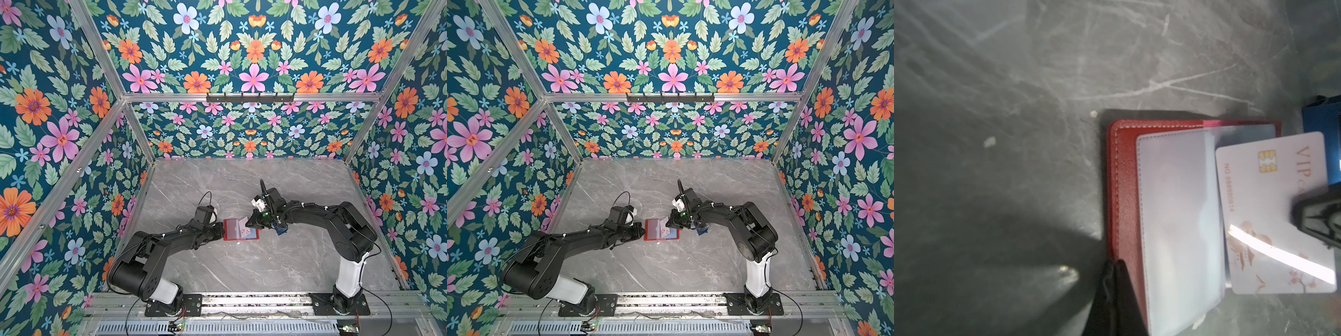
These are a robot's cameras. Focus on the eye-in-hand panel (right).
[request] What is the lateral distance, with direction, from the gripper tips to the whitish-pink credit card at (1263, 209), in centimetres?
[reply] 8.2 centimetres to the right.
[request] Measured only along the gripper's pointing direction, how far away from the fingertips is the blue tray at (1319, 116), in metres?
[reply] About 0.122 metres.
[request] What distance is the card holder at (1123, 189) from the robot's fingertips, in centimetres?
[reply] About 3.4 centimetres.
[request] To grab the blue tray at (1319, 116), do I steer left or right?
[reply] Right.
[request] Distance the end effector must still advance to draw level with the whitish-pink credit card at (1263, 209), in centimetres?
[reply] About 3.3 centimetres.
